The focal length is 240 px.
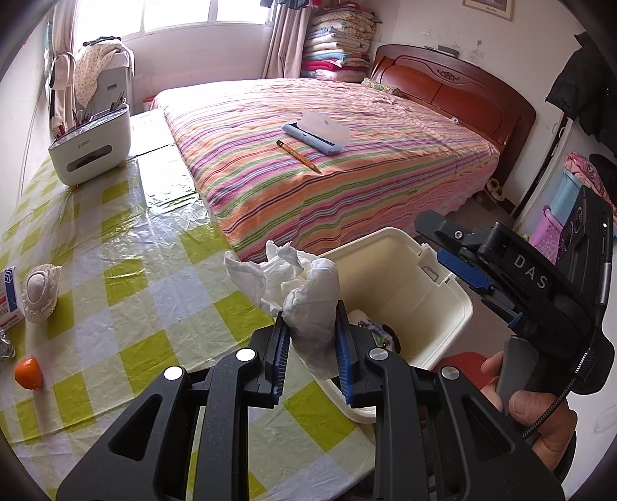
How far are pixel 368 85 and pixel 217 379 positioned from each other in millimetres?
2383

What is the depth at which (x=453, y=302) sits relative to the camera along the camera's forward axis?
0.270 meters

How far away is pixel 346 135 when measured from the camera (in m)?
0.450

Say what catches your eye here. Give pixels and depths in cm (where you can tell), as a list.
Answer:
- yellow-checked tablecloth (116, 270): 21.3 cm
- cream bin (444, 305): 28.4 cm
- medicine box (10, 293)
- white organizer (91, 147)
- mask (39, 293)
- striped bed (347, 185): 43.3 cm

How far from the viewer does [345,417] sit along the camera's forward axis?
15.7 cm

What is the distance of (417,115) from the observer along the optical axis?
1.172 meters

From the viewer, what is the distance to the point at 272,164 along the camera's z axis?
39.6 centimetres

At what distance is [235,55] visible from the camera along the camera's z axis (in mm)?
1871

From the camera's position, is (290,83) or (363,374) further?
(290,83)

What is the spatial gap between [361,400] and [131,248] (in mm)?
302

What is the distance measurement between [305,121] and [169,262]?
1.472 ft

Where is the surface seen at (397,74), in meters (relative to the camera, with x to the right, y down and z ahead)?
(0.854, -1.732, 1.712)

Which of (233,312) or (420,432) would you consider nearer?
(420,432)

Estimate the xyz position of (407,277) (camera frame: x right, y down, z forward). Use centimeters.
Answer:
(14.4, 3.6, 32.8)

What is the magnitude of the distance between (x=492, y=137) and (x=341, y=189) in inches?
70.22

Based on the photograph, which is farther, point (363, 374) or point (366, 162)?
point (366, 162)

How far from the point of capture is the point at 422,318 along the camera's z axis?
320 mm

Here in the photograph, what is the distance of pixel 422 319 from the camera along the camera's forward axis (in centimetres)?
31.9
